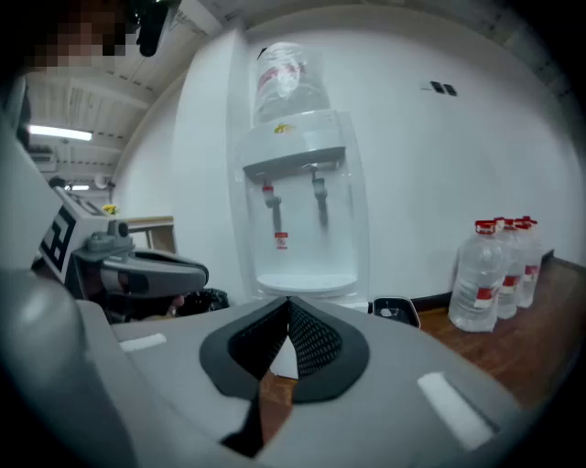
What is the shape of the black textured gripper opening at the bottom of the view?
Roughly a pointed V shape

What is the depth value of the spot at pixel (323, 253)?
~31.1 centimetres

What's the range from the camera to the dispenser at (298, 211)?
~31.8 centimetres

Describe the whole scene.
A white water dispenser with a large clear bottle on top stands against a white wall in an indoor room. Several clear plastic bottles with red caps stand on a brown wooden surface to the right. Gray gripper parts fill the foreground, and ceiling lights are visible at the upper left.

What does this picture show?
A wide-angle view over a gray gripper with black textured jaws, facing a white water dispenser against a white wall.

